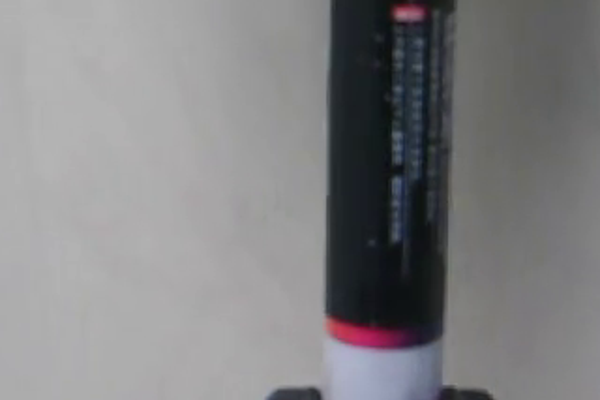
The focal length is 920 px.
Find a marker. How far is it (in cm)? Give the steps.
Pixel: (392, 87)
Edge pixels: (327, 254), (445, 256)
Apparent size = sqrt((445 - 327)**2 + (256 - 254)**2) = 118 px
Real size ~ 1.3 cm
Distance from the camera = focal length * real size / apparent size = 920 * 1.3 / 118 = 10.1 cm
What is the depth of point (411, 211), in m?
0.097
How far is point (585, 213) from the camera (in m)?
0.145
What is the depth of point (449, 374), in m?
0.160
